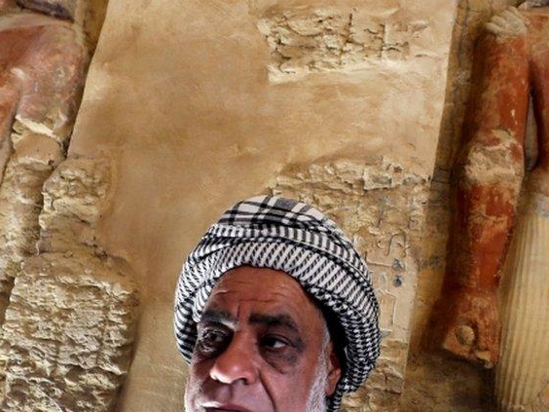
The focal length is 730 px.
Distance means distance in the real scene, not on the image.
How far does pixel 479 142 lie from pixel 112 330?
120 centimetres

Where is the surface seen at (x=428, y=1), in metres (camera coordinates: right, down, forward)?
(0.45, -0.59, 2.10)

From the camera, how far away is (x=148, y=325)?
2.06 metres

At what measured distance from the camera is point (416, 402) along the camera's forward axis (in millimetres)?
2264

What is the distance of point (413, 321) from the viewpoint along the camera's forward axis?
2268 millimetres

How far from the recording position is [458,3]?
2479 millimetres

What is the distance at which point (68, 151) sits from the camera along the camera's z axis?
2.32m

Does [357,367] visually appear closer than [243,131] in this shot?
Yes

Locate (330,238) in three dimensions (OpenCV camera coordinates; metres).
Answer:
(0.11, 0.06, 1.41)

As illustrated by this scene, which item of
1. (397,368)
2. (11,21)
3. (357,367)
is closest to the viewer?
(357,367)

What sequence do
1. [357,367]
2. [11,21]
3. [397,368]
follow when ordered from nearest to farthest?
[357,367]
[397,368]
[11,21]

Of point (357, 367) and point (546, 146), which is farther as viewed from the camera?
point (546, 146)

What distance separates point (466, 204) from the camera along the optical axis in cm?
220

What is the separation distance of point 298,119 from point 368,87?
0.22 metres

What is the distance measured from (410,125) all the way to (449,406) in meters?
0.89

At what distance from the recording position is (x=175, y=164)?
7.15ft

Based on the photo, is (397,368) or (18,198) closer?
(397,368)

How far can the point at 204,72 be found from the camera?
88.2 inches

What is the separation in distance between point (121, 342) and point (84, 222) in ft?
1.30

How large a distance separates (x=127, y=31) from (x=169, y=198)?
0.61m

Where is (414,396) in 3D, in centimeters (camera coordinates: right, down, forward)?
(43, 59, 227)

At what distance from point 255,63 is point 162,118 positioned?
1.08ft

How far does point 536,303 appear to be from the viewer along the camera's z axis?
214 cm
